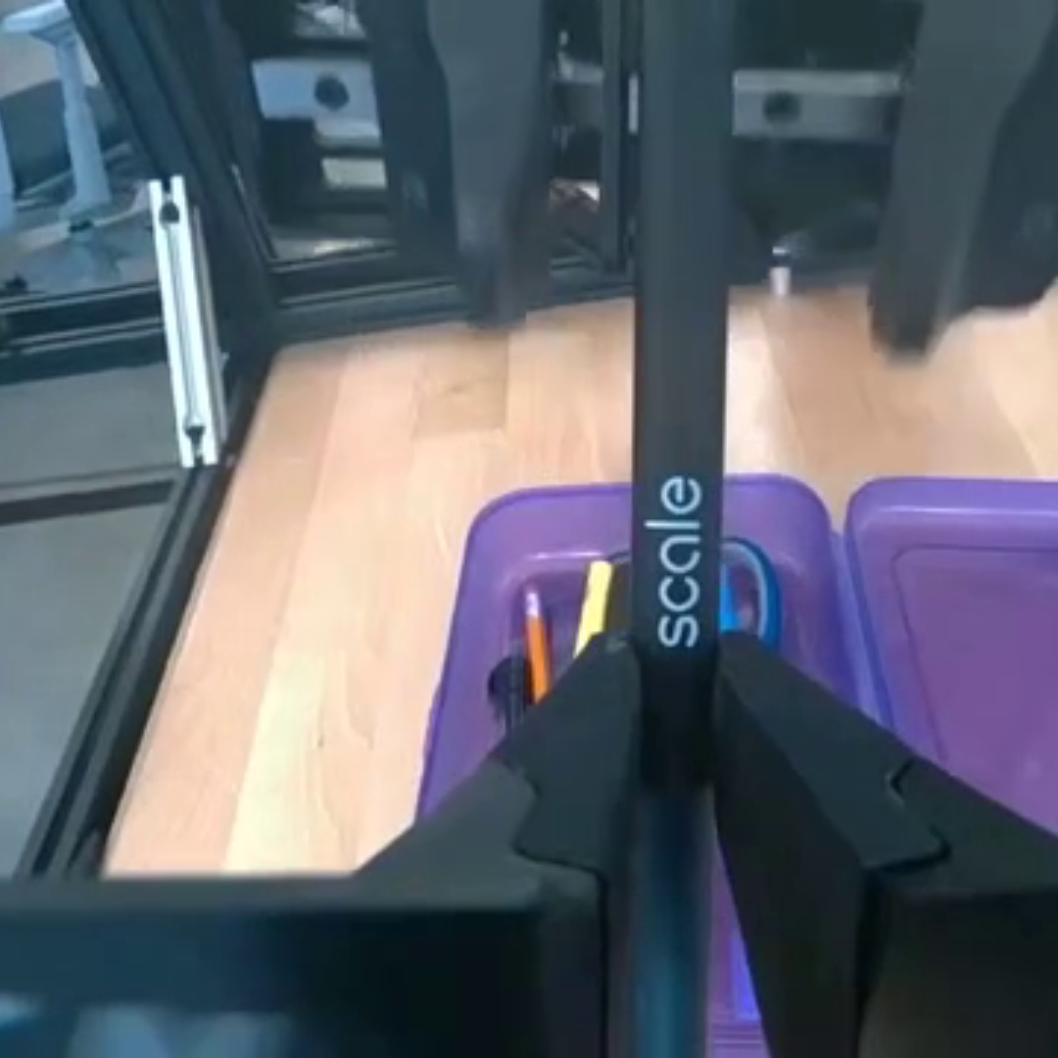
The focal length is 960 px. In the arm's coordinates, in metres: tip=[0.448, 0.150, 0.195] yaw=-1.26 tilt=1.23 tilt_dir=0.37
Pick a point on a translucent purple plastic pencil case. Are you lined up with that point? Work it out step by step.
Translucent purple plastic pencil case: pixel (1038, 662)
Spot straight below the gripper: (687, 690)
Offset right in the image: about 0.115 m
Offset up in the image: about 0.153 m
Image right, in the arm's axes = (cos(yaw), sin(yaw)) = (cos(-1.26), sin(-1.26)) = (0.306, -0.952)
Image up, in the arm's axes = (-sin(yaw), cos(yaw)) = (0.952, 0.306)
Move = offset right * image right + offset up * image up = 0.115 * (0.306, -0.952) + 0.153 * (0.952, 0.306) = (0.181, -0.063) m
Target = tip + move = (0.448, 0.150) + (0.181, -0.063) = (0.629, 0.087) m
Length of the move = sqrt(0.181^2 + (-0.063)^2) = 0.192 m
Lined up (within 0.02 m)? 0.192 >= 0.02, so no
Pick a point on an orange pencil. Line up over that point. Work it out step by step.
Orange pencil: pixel (533, 636)
Spot straight below the gripper: (687, 690)
Offset right in the image: about -0.065 m
Offset up in the image: about 0.180 m
Image right, in the arm's axes = (cos(yaw), sin(yaw)) = (cos(-1.26), sin(-1.26)) = (0.306, -0.952)
Image up, in the arm's axes = (-sin(yaw), cos(yaw)) = (0.952, 0.306)
Move = offset right * image right + offset up * image up = -0.065 * (0.306, -0.952) + 0.180 * (0.952, 0.306) = (0.151, 0.117) m
Target = tip + move = (0.448, 0.150) + (0.151, 0.117) = (0.599, 0.267) m
Length of the move = sqrt(0.151^2 + 0.117^2) = 0.191 m
Lined up before the move (within 0.02 m)? 0.191 >= 0.02, so no
